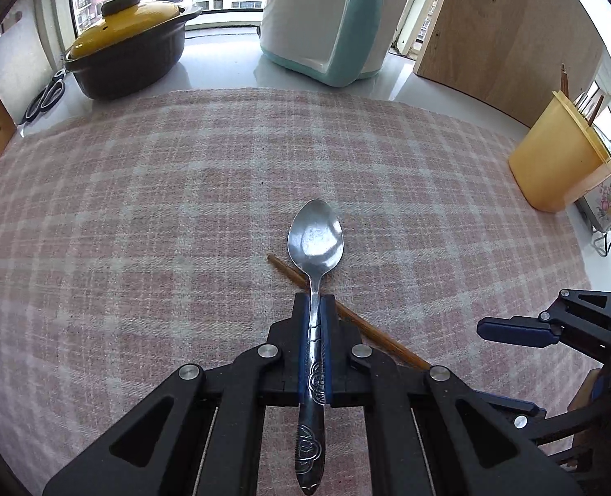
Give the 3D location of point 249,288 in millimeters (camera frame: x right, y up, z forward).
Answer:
(-32, -23, 143)

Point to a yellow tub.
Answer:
(554, 159)

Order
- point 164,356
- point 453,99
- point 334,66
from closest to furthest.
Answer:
point 164,356 → point 334,66 → point 453,99

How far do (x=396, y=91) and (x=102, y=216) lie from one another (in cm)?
34.6

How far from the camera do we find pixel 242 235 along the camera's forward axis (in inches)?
6.08

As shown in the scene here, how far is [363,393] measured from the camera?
0.066m

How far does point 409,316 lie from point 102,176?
0.256 meters

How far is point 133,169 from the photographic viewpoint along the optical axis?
159mm

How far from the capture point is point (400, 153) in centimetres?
21.0

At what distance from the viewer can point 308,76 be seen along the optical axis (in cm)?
24.4

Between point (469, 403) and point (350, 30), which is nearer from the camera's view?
point (469, 403)

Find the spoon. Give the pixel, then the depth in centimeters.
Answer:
(315, 241), 15.2 centimeters

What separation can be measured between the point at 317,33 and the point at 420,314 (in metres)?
0.267

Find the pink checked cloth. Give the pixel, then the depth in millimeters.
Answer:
(147, 225), 145 millimeters

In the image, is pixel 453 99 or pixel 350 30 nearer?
pixel 350 30

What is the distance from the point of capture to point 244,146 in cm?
18.3

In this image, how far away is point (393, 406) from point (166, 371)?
12.0 centimetres

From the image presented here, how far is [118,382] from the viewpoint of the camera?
4.07 inches

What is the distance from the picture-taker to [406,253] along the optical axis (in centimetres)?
16.8

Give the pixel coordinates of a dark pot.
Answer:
(127, 56)

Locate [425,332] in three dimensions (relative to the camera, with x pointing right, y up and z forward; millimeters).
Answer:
(79, -57, 147)
